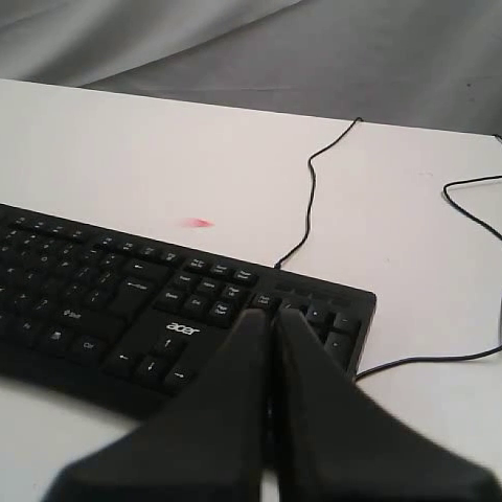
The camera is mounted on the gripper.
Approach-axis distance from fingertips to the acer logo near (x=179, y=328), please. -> 19.2 centimeters
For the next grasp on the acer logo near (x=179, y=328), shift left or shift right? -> left
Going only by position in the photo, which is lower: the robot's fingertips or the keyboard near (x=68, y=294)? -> the robot's fingertips
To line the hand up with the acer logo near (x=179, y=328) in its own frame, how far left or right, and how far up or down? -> left by 5.5 centimeters and down by 10.4 centimeters
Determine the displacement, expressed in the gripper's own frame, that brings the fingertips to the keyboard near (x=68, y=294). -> left by 13.5 centimeters, down by 9.4 centimeters and forward by 22.3 centimeters
